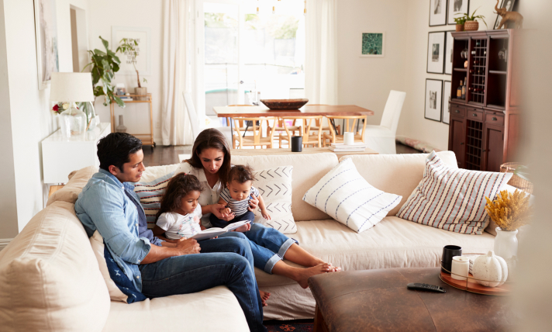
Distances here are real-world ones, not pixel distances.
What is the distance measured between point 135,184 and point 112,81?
536cm

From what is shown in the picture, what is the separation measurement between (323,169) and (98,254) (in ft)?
5.47

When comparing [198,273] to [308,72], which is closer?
[198,273]

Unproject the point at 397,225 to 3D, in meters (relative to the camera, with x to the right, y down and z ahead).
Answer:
(0.74, 0.36, 2.92)

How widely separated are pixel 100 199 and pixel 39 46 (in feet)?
9.34

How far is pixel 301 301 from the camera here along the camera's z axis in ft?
8.20

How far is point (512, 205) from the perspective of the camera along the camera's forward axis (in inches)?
86.0

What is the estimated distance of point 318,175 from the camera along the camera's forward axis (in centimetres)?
314

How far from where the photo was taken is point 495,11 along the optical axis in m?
5.64

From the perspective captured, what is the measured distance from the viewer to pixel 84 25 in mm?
6941

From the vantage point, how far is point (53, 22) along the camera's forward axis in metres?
4.75

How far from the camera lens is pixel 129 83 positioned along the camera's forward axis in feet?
24.9

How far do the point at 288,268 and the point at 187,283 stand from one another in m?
0.56

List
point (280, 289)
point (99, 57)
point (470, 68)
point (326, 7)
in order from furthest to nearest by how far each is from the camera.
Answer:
1. point (326, 7)
2. point (99, 57)
3. point (470, 68)
4. point (280, 289)

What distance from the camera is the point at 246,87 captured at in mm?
8438

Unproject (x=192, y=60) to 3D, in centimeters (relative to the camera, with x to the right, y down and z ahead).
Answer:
(-136, -172, 781)

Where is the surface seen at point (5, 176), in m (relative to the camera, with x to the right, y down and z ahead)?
(-1.97, 0.08, 3.49)

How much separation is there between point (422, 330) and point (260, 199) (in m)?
1.29

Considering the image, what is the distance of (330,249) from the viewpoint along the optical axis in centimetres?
256

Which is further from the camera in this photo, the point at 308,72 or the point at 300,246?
the point at 308,72

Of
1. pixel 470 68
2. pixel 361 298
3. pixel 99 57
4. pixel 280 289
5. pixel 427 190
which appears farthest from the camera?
pixel 99 57

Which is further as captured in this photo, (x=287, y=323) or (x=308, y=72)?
(x=308, y=72)

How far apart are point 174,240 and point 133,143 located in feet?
1.93
